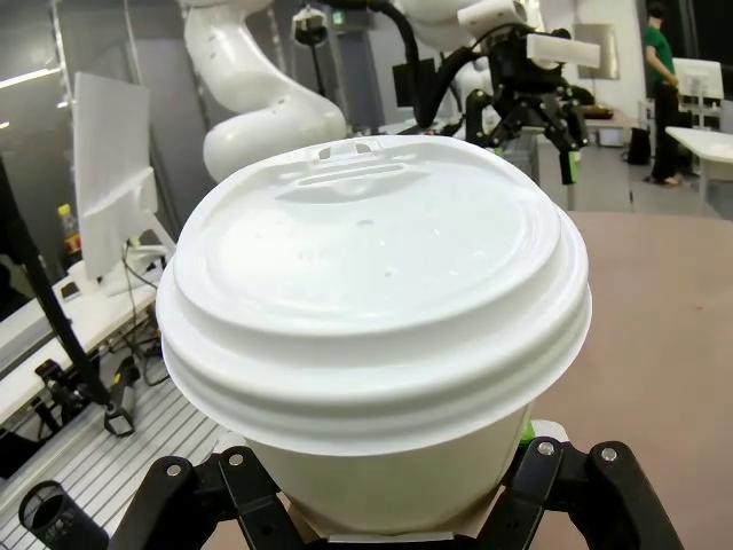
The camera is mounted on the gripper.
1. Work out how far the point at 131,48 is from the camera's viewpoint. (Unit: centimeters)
283.8 centimeters
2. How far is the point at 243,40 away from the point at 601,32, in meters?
5.685 meters
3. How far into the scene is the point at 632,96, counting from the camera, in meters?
4.329 meters
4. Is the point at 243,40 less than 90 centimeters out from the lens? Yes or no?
yes
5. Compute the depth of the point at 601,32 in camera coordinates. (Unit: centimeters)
414.8 centimeters
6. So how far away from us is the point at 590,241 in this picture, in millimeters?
575 millimeters
